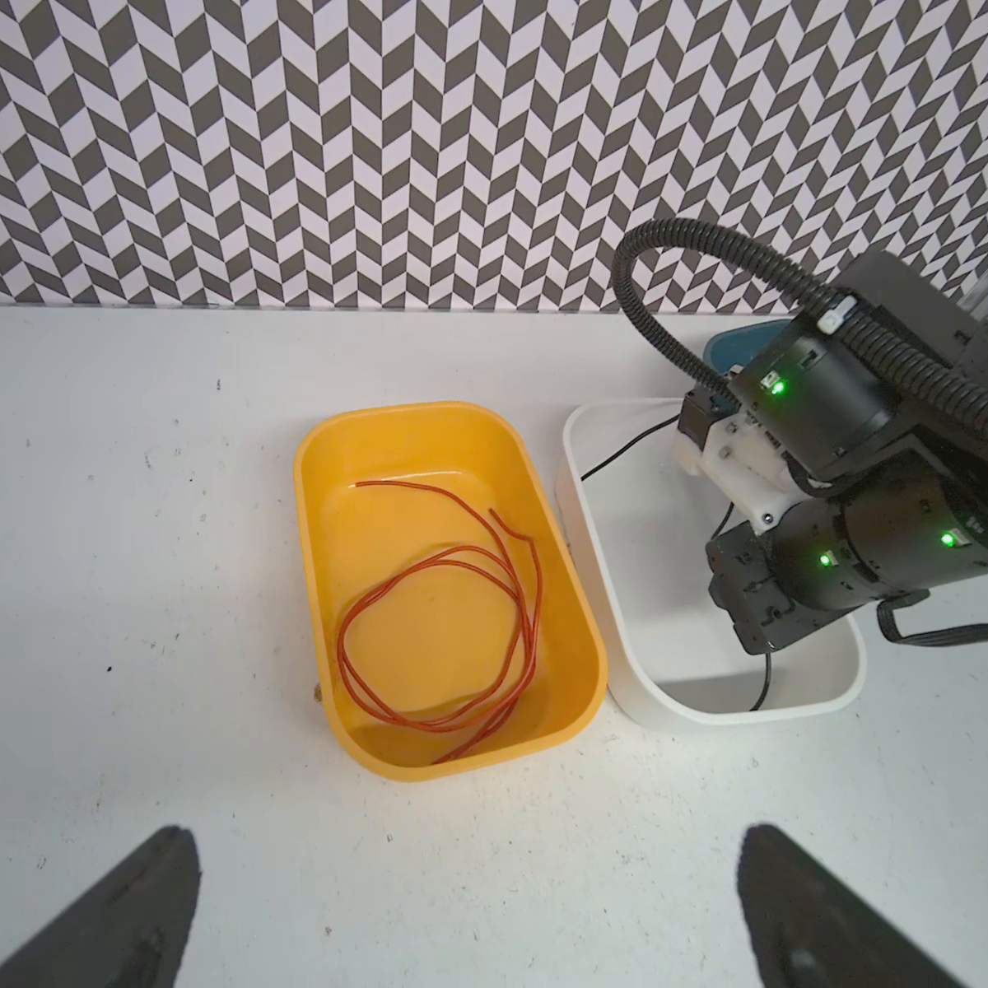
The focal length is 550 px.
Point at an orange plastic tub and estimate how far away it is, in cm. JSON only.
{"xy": [430, 643], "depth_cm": 39.4}
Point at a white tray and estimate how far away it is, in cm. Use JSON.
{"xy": [644, 512], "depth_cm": 49.5}
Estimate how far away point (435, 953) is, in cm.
29.6
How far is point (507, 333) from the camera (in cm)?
59.6
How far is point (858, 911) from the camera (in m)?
0.071
